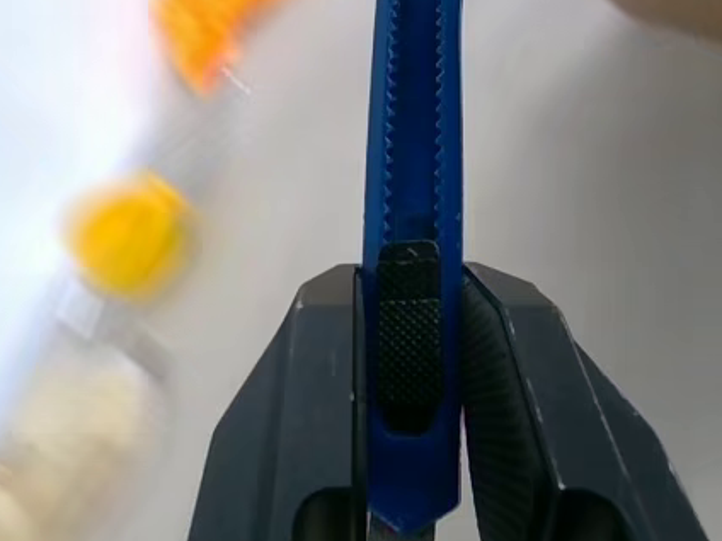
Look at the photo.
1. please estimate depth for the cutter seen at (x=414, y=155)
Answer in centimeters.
Somewhere near 9.8 centimeters.
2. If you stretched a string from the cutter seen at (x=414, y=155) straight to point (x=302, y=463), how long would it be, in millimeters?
I get 52 millimeters.
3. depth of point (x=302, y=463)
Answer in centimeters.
Point (x=302, y=463) sits about 6.1 centimeters away.
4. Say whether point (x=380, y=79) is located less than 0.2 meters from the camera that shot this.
Yes.
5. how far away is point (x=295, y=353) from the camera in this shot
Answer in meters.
0.071 meters, roughly.
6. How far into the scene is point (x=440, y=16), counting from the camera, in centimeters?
I'd estimate 10.6 centimeters.
